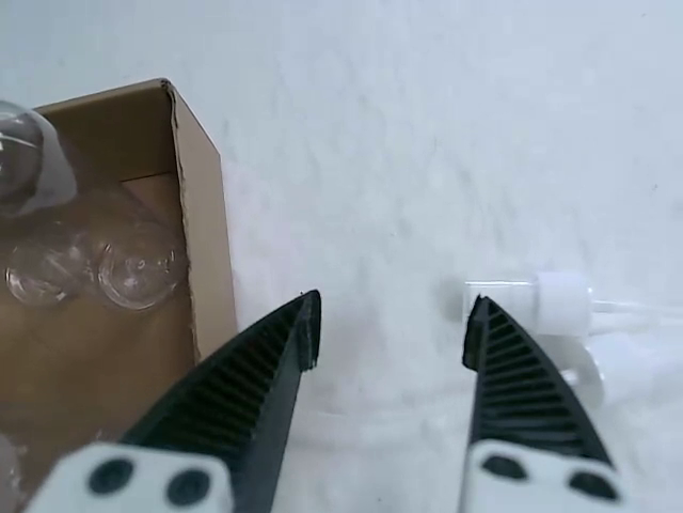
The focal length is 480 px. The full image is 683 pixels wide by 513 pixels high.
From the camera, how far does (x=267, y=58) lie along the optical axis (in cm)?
25.6

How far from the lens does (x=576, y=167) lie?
21.1 cm

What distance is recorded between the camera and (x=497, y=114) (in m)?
0.23

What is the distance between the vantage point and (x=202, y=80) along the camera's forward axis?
10.03 inches

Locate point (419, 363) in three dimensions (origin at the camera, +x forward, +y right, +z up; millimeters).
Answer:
(187, 26, -42)

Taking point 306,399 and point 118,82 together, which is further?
point 118,82

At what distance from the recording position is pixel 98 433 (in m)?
0.19

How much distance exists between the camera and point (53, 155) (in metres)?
0.13

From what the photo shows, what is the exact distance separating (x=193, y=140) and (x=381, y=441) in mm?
135

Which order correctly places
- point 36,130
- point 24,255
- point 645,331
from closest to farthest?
point 36,130 → point 645,331 → point 24,255

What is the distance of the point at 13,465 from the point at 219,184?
13.8 cm

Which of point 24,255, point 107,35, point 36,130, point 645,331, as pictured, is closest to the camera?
point 36,130

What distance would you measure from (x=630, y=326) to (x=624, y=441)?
4.2 cm

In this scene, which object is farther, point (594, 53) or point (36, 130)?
point (594, 53)

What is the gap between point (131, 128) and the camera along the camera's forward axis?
189 millimetres

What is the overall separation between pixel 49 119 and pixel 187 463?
0.517 ft

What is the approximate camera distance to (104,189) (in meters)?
0.20

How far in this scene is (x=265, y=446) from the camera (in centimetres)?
9.2

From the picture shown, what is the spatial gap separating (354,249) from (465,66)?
111 millimetres

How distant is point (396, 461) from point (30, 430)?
0.14 m

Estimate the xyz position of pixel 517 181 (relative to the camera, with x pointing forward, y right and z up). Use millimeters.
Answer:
(212, 72, 33)

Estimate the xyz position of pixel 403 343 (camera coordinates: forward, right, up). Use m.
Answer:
(0.191, 0.021, -0.034)

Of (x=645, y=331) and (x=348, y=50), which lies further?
(x=348, y=50)
